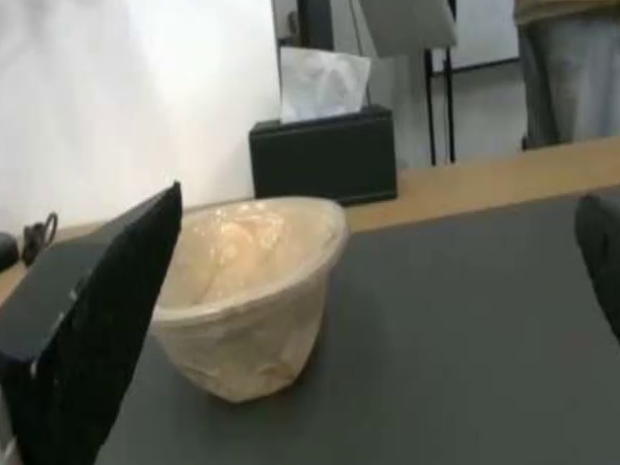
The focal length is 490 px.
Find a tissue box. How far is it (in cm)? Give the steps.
Pixel: (341, 156)
Endpoints: (253, 168), (394, 151)
Apparent size = sqrt((394 - 253)^2 + (168 - 151)^2) = 142 px
Real size: about 19.4 cm
Depth = focal length * real size / apparent size = 490 * 19.4 / 142 = 66.9 cm
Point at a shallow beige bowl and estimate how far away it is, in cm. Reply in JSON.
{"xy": [243, 296], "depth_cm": 25.5}
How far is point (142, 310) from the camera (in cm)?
11.1
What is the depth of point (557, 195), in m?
0.61
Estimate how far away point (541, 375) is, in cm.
31.6
